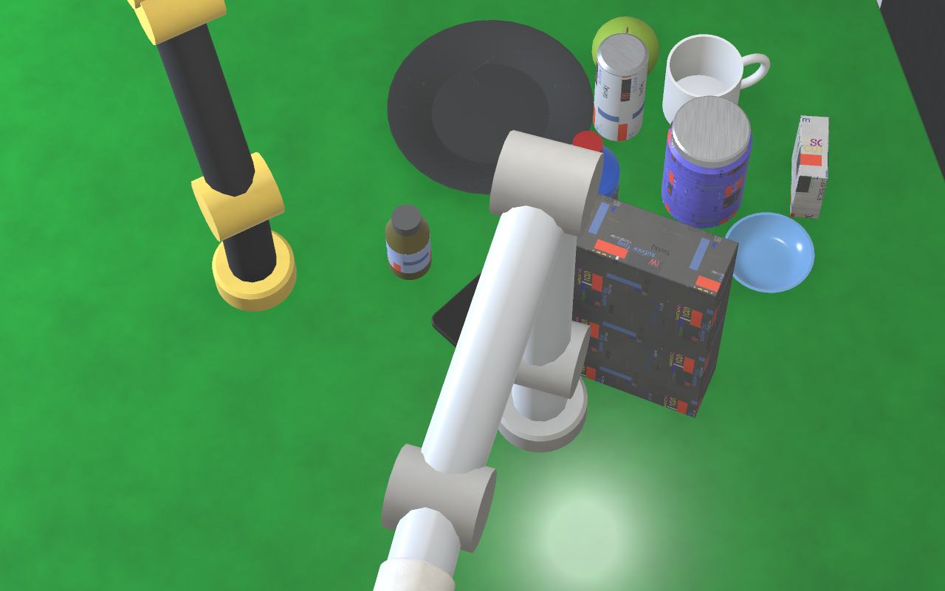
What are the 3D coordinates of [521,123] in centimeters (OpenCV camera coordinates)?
(5.3, -18.5, 232.2)

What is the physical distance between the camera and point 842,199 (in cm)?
227.5

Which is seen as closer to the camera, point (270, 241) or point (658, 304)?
point (658, 304)

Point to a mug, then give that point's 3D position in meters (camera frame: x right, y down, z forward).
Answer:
(706, 72), at (0.254, -0.242, 2.340)

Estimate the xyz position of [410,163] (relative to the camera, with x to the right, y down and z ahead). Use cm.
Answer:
(-6.6, -14.1, 230.6)

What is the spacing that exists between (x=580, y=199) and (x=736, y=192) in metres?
0.504

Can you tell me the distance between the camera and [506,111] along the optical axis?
233.0 centimetres

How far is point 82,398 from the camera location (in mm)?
2184

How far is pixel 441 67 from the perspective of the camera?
7.716 ft

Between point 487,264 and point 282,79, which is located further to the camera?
point 282,79

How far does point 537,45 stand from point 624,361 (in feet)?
1.383

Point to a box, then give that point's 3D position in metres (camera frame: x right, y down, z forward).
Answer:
(651, 303), at (0.165, 0.007, 1.990)

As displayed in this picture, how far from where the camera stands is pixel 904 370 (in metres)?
2.181

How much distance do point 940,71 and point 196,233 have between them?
3.259 feet

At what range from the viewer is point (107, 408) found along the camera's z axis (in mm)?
2178

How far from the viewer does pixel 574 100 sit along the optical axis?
2323 mm

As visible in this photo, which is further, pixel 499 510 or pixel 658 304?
pixel 499 510

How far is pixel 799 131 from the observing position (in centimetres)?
222.5

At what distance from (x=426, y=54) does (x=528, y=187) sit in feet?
2.071
